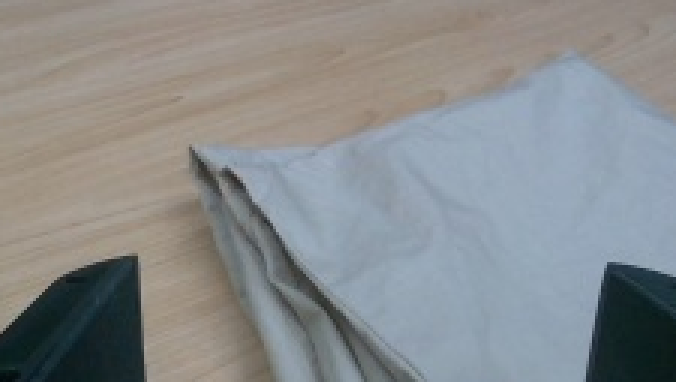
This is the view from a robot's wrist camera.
Pixel (202, 43) is how far from the camera?
a: 372 millimeters
b: 724 millimeters
Answer: a: 372 millimeters
Pixel (608, 194) is how far from pixel (512, 212)?
a: 25 millimeters
b: 39 millimeters
Answer: b: 39 millimeters
How long would a straight line from pixel (226, 215) to pixel (524, 212) be?
a: 101 millimeters
b: 180 millimeters
c: 322 millimeters
d: 576 millimeters
Answer: a: 101 millimeters
